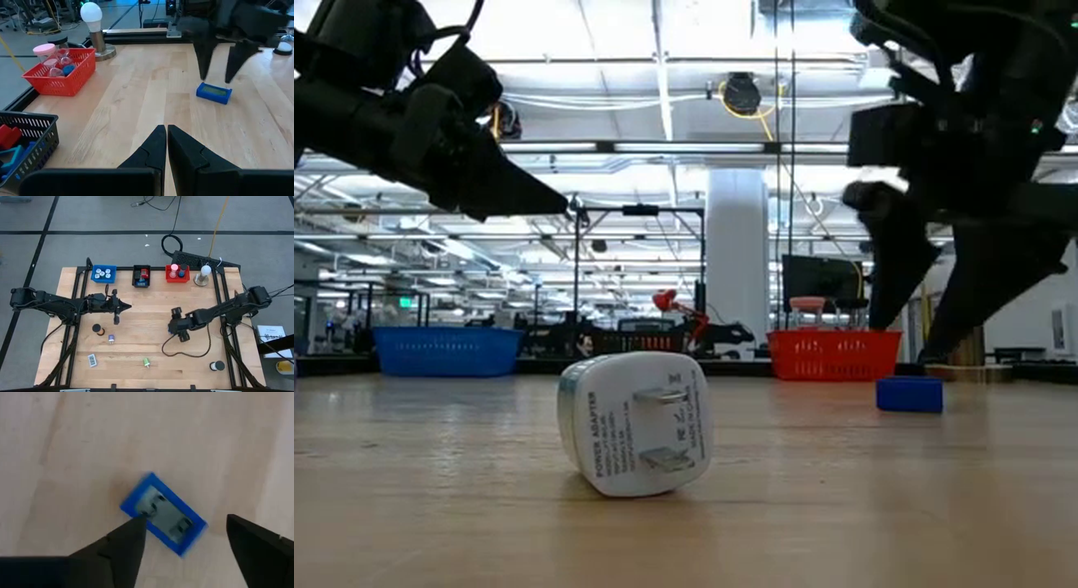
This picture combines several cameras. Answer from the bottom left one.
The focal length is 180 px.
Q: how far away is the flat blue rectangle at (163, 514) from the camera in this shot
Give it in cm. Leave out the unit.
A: 13.5
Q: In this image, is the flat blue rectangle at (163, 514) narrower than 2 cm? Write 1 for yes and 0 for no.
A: 0
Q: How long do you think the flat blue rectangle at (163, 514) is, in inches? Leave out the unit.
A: 2.5
